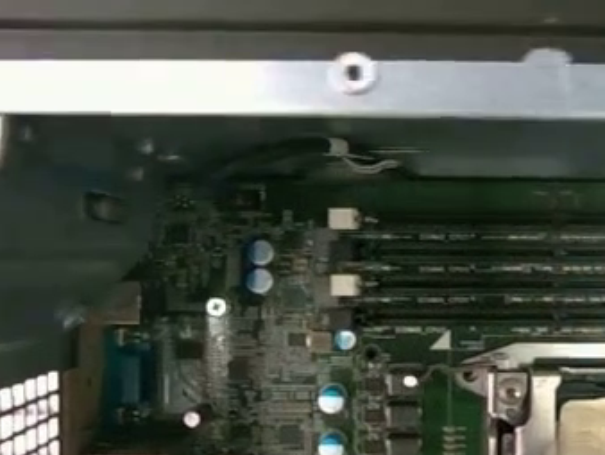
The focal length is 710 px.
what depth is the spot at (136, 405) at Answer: The distance from the camera to the spot at (136, 405) is 23.2cm.
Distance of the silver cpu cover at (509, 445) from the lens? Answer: The silver cpu cover at (509, 445) lies at roughly 22.0cm from the camera.
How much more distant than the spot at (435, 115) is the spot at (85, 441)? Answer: The depth offset of the spot at (85, 441) relative to the spot at (435, 115) is 13.1cm.
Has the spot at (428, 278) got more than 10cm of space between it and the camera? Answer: yes
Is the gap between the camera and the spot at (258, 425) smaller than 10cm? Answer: no
